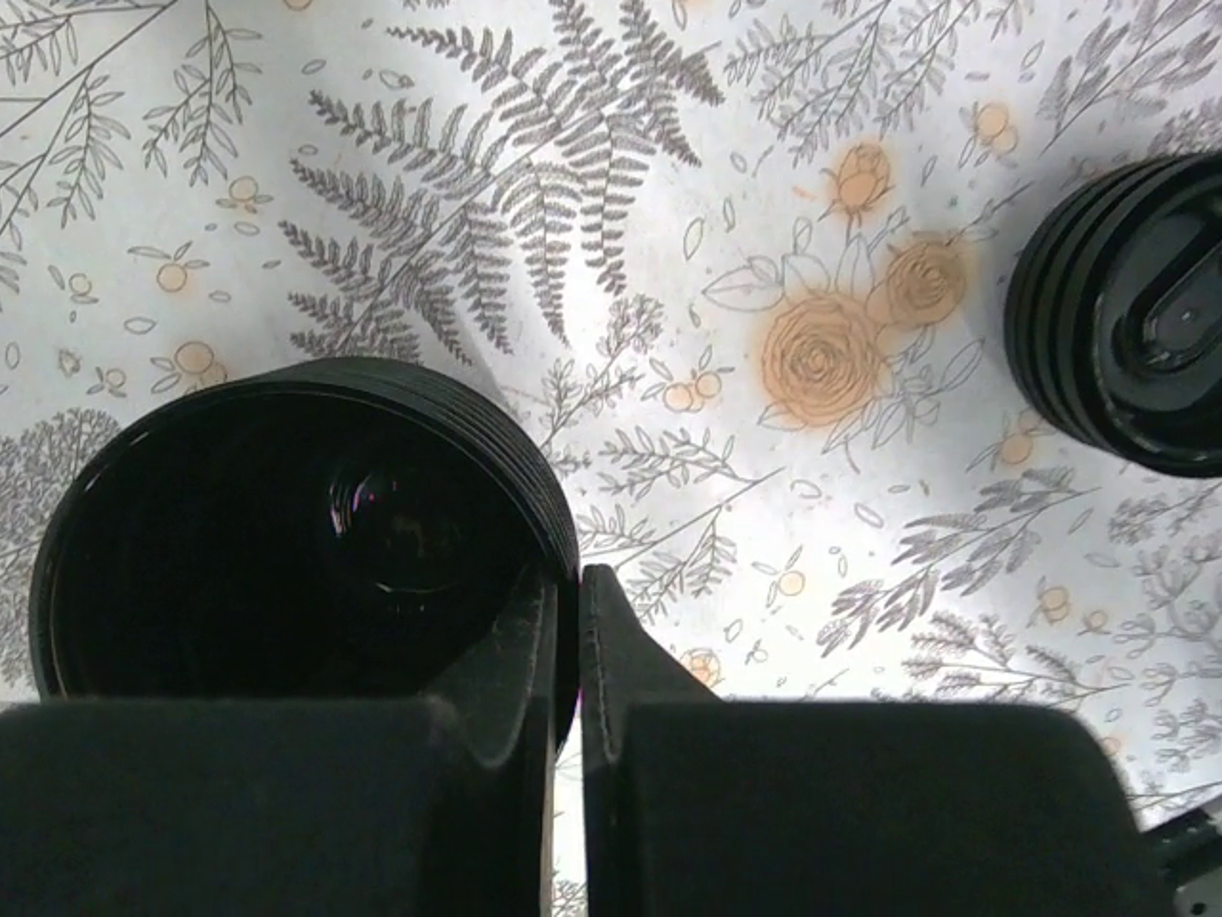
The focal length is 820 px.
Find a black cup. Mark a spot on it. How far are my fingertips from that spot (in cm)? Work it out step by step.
Where the fingertips would meet: at (576, 571), depth ~ 14.9 cm
Black cup: at (1200, 310), depth ~ 23.6 cm
Forward = object depth - fingertip depth = 23.6 - 14.9 = 8.7 cm
Right of the fingertips ~ 18.0 cm
Down from the fingertips ~ -6.4 cm
Straight-line distance = sqrt(forward**2 + right**2 + down**2) = sqrt(8.7**2 + 18.0**2 + (-6.4)**2) = 21.0 cm
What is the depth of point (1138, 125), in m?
0.26
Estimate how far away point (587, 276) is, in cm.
25.4
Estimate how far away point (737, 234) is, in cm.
25.5
